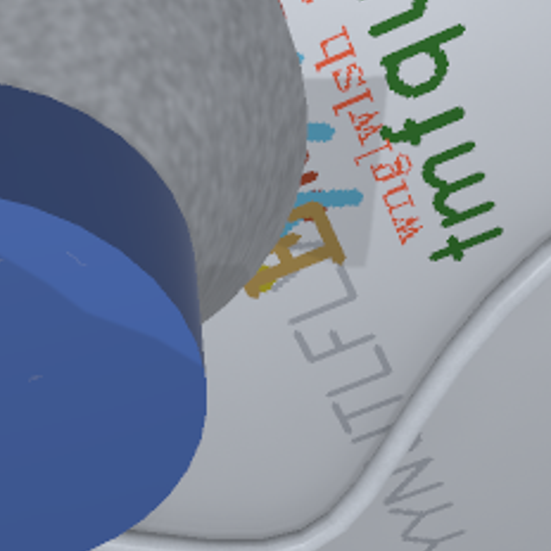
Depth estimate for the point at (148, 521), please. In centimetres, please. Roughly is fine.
about 22 centimetres
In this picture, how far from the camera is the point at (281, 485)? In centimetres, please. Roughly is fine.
about 22 centimetres
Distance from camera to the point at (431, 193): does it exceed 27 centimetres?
nope
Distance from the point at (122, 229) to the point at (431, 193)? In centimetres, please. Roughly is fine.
about 13 centimetres
